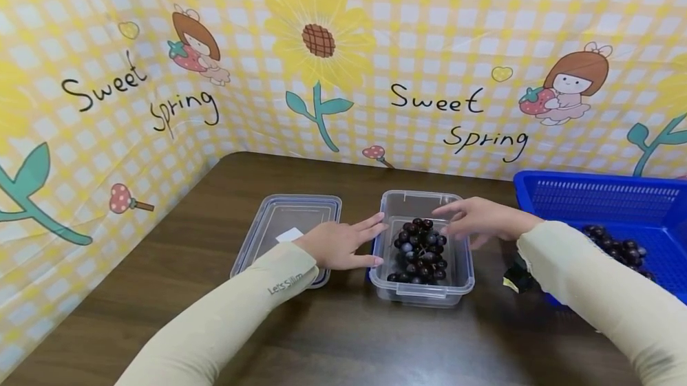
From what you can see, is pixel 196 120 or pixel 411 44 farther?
pixel 196 120

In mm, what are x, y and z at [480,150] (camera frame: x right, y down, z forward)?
(271, -93, 633)

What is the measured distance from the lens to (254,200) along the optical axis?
0.692 meters

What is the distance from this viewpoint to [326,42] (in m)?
0.532

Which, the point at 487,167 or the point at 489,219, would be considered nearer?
the point at 489,219

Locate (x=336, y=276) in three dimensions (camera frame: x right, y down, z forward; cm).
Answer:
(-1.0, 14.4, 53.6)

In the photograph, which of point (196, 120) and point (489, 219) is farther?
point (196, 120)

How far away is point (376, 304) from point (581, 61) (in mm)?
506

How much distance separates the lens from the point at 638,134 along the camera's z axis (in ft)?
1.727

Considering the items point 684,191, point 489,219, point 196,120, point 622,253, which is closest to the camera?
point 489,219

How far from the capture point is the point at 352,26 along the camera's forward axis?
19.28 inches

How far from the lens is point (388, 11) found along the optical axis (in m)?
0.455

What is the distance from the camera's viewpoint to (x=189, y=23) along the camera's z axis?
580 millimetres

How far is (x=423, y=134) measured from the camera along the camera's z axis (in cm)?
62.5

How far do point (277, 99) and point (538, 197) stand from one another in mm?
528

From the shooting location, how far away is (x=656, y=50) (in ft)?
1.363

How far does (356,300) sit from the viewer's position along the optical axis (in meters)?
0.503

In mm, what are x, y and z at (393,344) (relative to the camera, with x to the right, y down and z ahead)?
(68, 223, 448)

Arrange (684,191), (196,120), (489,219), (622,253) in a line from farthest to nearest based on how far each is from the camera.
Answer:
1. (196,120)
2. (684,191)
3. (622,253)
4. (489,219)

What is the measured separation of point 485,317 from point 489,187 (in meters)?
0.322

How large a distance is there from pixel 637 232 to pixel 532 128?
0.301m

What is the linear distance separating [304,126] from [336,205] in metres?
0.191

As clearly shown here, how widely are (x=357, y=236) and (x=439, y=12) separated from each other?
1.192 ft
